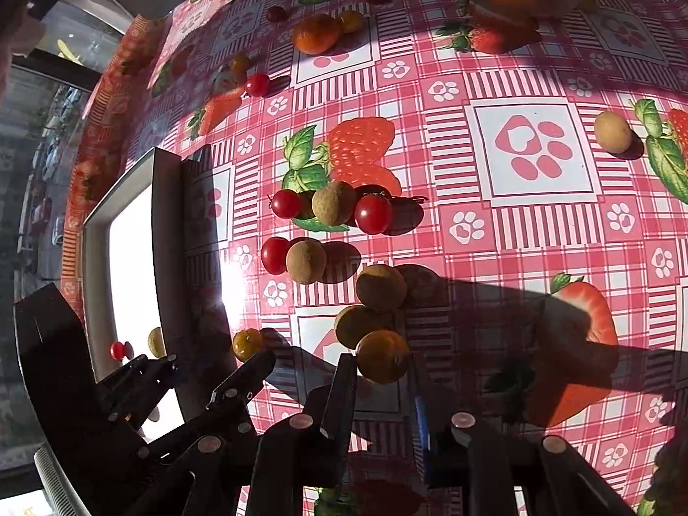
> When painting this scene from back to front, would the orange near (382, 351) be painted before the round tan fruit near (306, 262)?
a: no
b: yes
a
> If you slide a sheet of paper down over the printed photo from its top edge, which of the orange near (382, 351) or the brownish round fruit near (336, 199) gets hidden first?
a: the orange
b: the brownish round fruit
b
